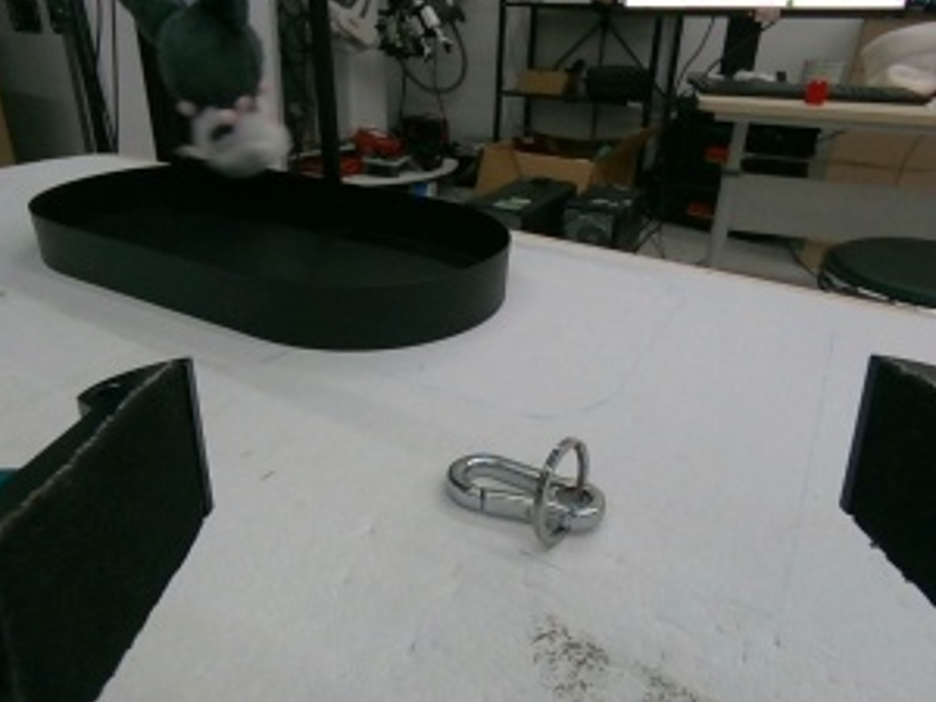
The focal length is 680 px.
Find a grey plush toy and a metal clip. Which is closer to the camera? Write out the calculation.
Grey plush toy: at (201, 35), depth ≈ 39.6 cm
Metal clip: at (560, 507), depth ≈ 19.5 cm
Compare the depths: 19.5 < 39.6
Closer: metal clip
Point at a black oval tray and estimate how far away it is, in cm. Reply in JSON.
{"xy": [307, 260], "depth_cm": 39.1}
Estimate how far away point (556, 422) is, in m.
0.244
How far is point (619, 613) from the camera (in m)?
0.167
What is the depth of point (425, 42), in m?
2.892
